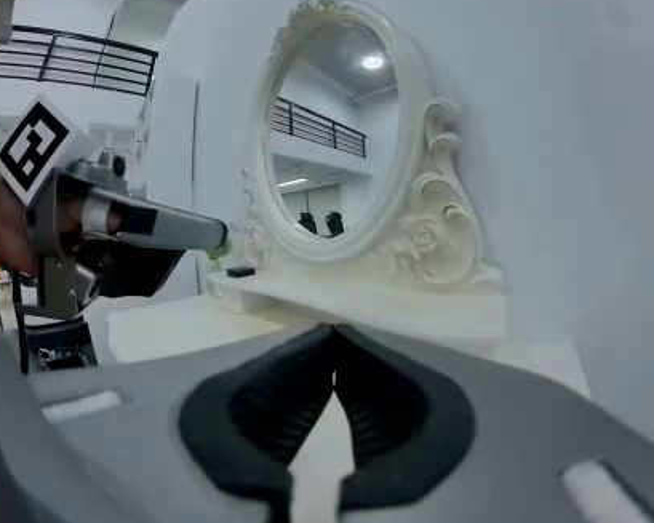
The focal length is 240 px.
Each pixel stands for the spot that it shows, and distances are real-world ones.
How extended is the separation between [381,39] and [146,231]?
0.53 meters

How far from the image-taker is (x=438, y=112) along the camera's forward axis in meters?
0.33

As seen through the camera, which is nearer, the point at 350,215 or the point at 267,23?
the point at 350,215

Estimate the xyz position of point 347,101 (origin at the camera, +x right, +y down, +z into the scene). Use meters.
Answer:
(0.048, -0.376, 0.488)

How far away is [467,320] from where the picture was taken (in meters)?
0.29

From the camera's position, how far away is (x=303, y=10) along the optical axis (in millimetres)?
427

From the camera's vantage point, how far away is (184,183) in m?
1.18

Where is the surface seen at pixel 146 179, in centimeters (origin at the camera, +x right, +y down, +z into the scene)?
(-95.0, -37.7, 104.6)

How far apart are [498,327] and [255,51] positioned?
1.11 m

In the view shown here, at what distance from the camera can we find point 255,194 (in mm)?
689

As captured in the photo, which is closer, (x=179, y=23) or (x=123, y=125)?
(x=179, y=23)

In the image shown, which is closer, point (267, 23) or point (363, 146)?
point (363, 146)

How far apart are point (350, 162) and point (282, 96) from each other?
363 mm

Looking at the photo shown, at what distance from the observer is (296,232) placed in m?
0.62

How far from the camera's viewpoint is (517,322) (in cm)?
34.4

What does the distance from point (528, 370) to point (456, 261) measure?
0.20 meters

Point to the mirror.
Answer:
[342,125]

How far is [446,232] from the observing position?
0.37m
